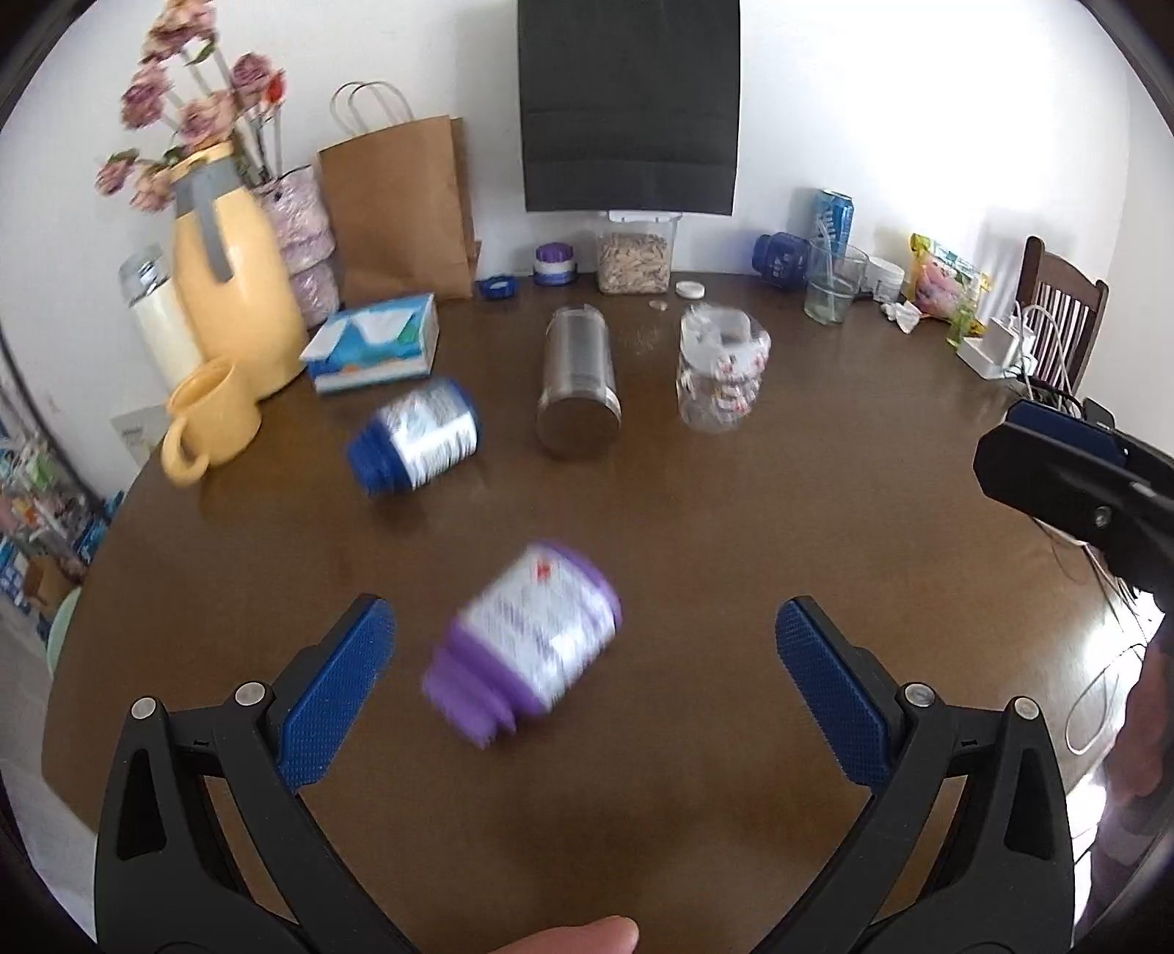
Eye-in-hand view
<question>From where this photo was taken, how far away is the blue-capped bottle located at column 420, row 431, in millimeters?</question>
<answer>It's roughly 300mm from the lens.</answer>
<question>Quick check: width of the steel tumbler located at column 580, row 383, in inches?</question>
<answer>My estimate is 2.2in.</answer>
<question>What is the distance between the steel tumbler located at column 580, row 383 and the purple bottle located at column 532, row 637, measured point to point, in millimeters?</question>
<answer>About 189mm.</answer>
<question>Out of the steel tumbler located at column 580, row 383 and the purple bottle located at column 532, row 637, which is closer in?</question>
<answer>The purple bottle is closer.</answer>
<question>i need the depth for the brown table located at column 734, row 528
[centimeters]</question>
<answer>Its depth is about 30.2cm.</answer>
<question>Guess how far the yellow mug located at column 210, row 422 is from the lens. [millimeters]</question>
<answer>Its depth is about 330mm.</answer>
